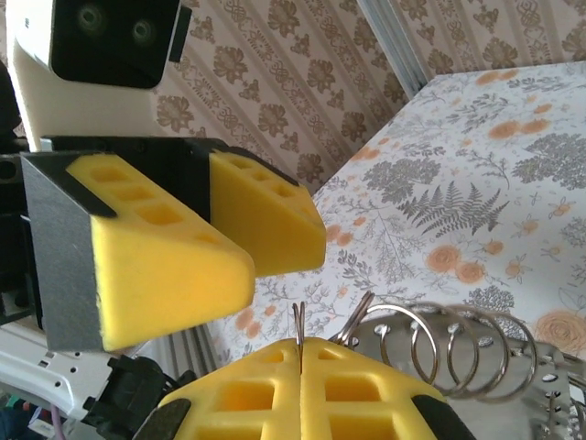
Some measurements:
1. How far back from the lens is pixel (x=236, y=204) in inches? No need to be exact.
About 6 inches
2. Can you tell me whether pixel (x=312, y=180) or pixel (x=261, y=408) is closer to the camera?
Pixel (x=261, y=408)
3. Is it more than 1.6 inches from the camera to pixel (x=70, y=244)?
Yes
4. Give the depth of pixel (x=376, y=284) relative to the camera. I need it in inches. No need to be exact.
About 19 inches
